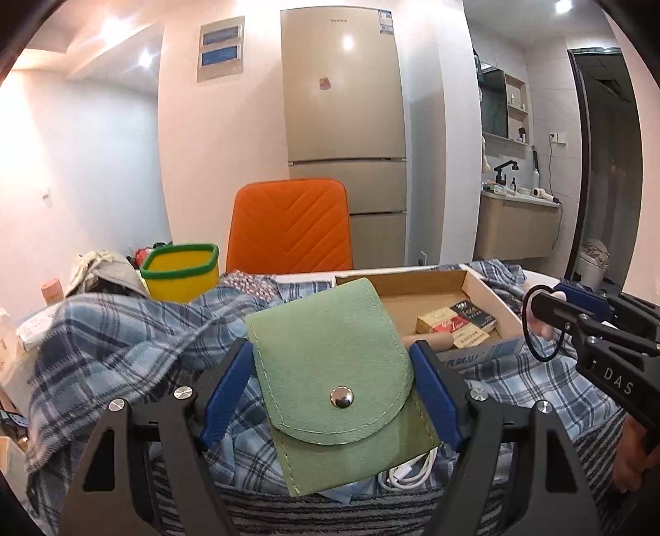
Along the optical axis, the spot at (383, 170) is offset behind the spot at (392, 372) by ninety-one centimetres.
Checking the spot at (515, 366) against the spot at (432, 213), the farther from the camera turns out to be the spot at (432, 213).
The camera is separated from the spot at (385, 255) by one hundred eighteen centimetres.
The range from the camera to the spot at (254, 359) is eleven centimetres.
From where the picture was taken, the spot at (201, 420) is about six centimetres away.
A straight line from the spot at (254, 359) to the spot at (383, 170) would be one hundred seven centimetres long.
